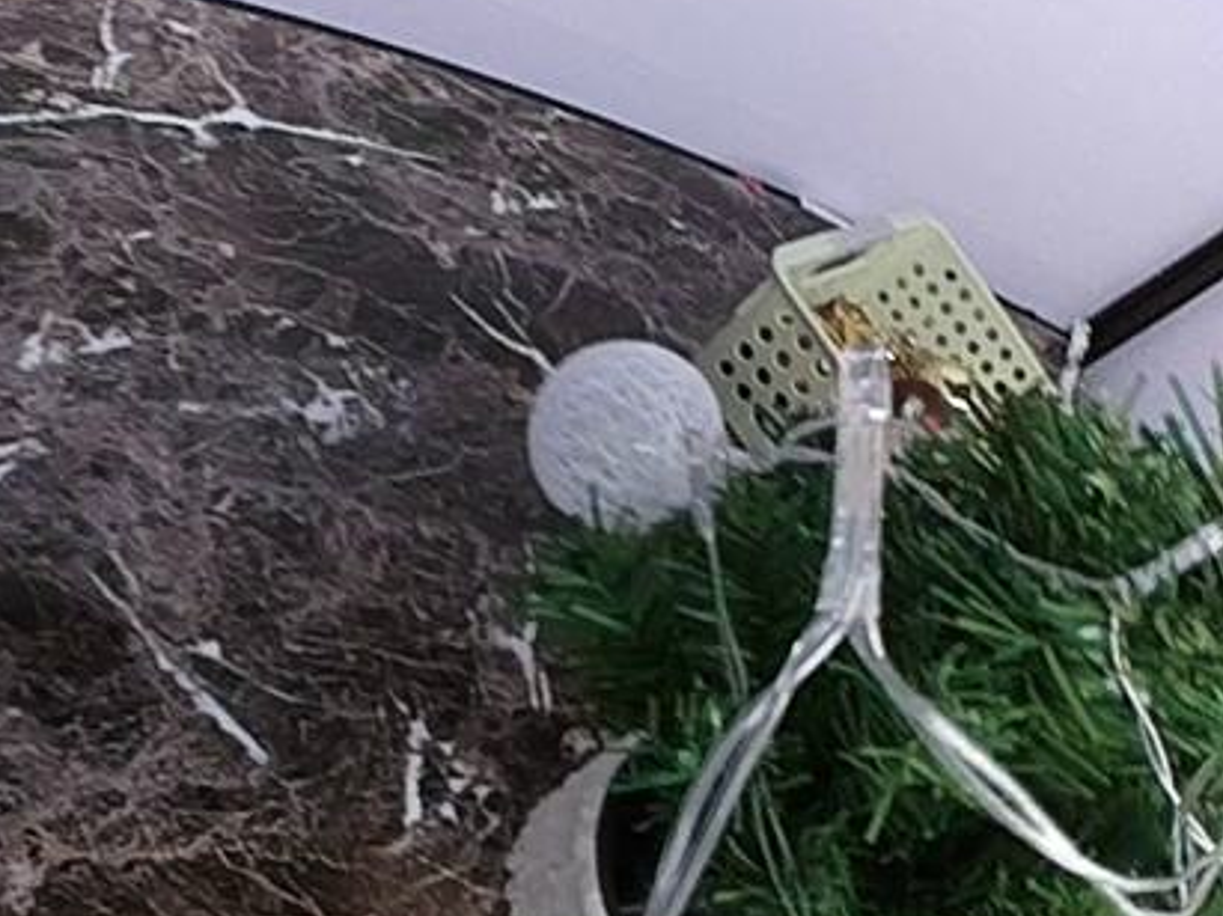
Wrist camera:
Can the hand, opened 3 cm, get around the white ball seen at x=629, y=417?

nope

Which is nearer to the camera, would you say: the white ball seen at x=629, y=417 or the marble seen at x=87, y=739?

white ball

